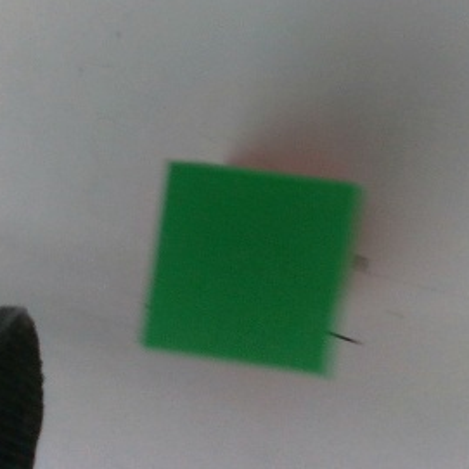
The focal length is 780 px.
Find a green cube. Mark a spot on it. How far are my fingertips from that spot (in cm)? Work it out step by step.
Where the fingertips would meet: pixel (280, 364), depth ≈ 11.9 cm
Green cube: pixel (251, 262), depth ≈ 20.9 cm
Forward = object depth − fingertip depth = 20.9 − 11.9 = 9.0 cm
Right of the fingertips ≈ -0.3 cm
Down from the fingertips ≈ -0.3 cm
Distance = √(forward² + right² + down²) = √(9.0² + (-0.3)² + (-0.3)²) = 9.0 cm
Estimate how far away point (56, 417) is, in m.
0.32
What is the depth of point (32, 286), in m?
0.32
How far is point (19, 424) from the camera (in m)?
0.11
